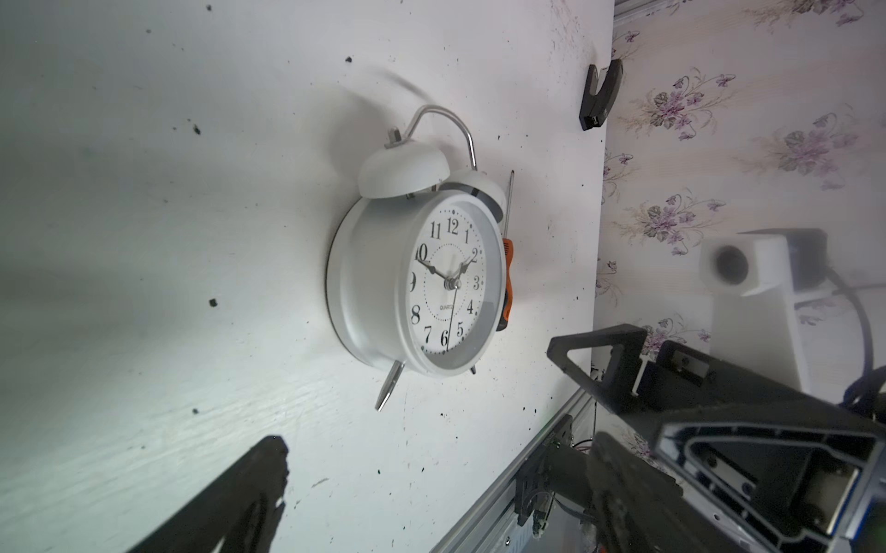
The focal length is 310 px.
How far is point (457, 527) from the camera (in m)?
0.299
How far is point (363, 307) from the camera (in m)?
0.162
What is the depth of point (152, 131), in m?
0.115
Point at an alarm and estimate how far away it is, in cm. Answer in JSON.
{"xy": [404, 315], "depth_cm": 14.7}
